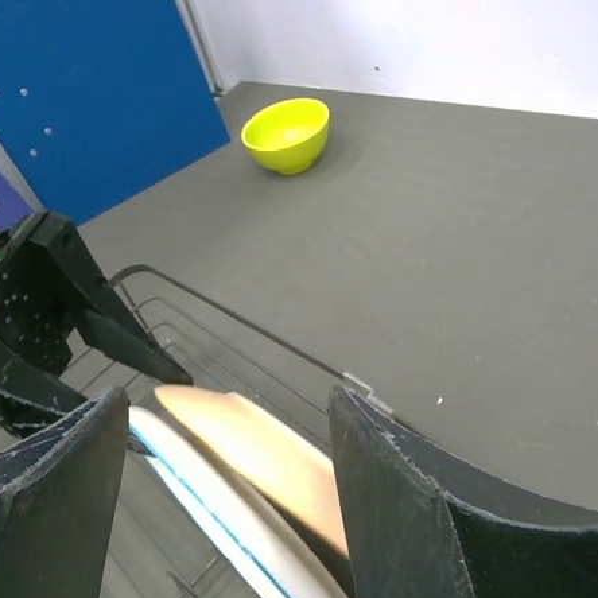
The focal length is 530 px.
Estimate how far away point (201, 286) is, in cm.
59.9
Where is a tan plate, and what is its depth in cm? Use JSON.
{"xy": [251, 441], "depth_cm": 22.8}
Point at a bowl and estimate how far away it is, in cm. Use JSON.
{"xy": [296, 121], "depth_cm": 68.9}
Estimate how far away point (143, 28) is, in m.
0.66
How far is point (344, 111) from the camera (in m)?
0.74
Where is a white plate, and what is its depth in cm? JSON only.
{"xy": [275, 562], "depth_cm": 19.0}
